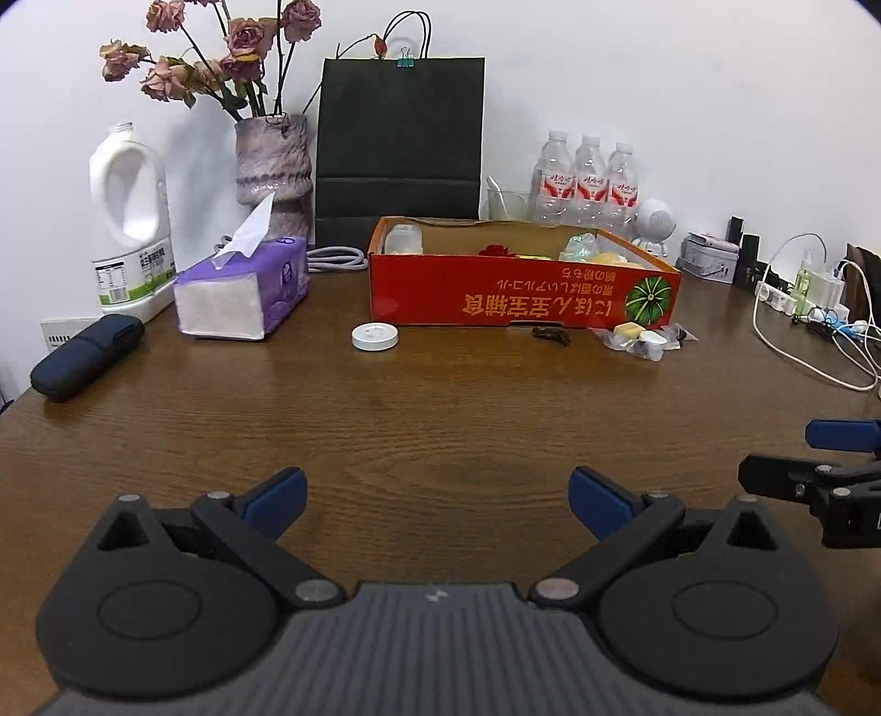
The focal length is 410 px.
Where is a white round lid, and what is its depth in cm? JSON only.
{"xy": [375, 335], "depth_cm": 35.0}
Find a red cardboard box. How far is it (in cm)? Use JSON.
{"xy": [496, 297], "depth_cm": 37.7}
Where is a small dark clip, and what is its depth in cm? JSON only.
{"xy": [551, 335], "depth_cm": 37.5}
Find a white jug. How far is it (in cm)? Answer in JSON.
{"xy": [132, 231], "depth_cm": 35.9}
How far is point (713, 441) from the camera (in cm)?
24.7
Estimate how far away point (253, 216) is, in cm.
37.1
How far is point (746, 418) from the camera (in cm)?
27.0
